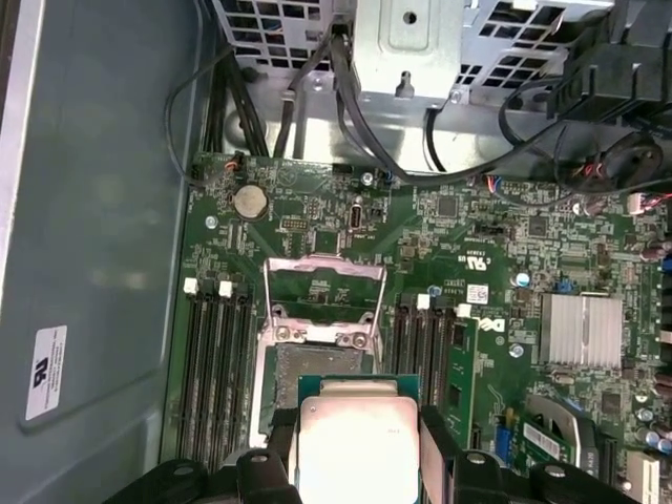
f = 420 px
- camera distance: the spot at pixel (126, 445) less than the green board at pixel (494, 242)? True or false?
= true
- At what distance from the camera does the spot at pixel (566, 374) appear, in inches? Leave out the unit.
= 10
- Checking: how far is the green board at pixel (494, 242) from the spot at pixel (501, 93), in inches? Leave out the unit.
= 4
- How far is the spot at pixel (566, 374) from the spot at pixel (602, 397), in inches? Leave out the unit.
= 1
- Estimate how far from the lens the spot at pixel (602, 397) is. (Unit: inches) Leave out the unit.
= 10
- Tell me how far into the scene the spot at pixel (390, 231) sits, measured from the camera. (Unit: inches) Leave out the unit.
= 10
